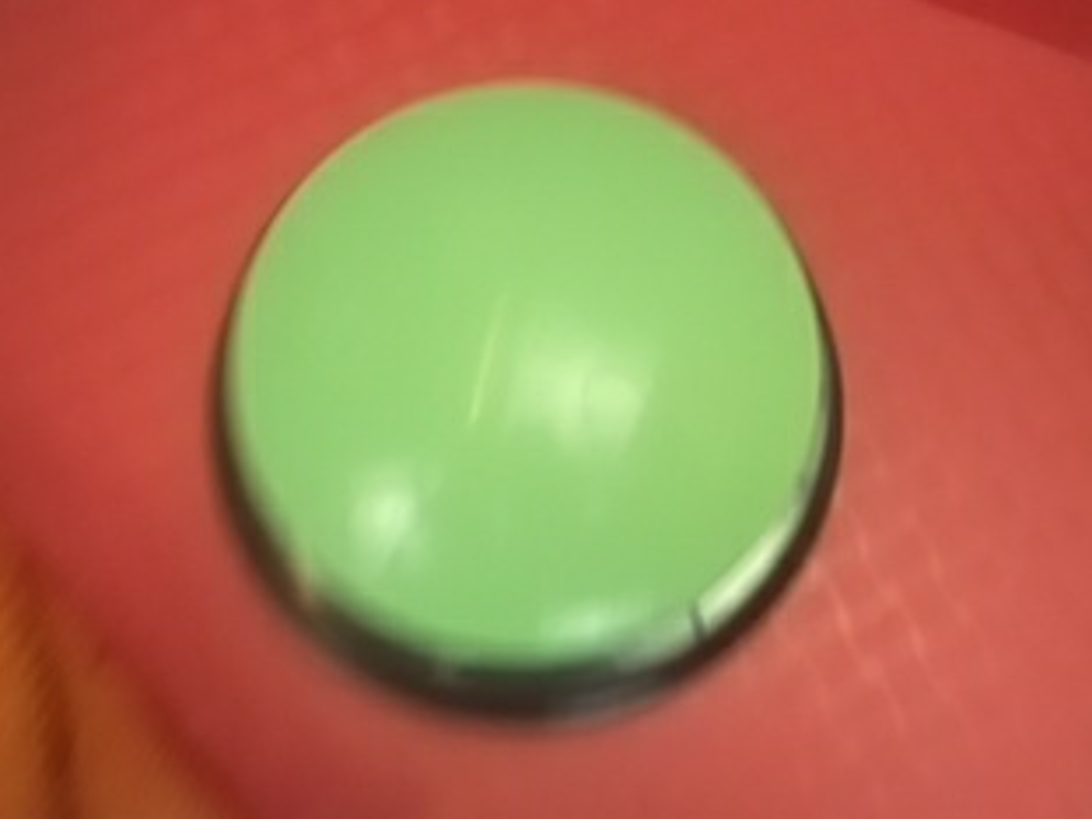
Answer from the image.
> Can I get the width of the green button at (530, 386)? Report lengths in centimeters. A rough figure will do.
7 centimeters
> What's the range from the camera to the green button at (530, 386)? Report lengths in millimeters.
136 millimeters
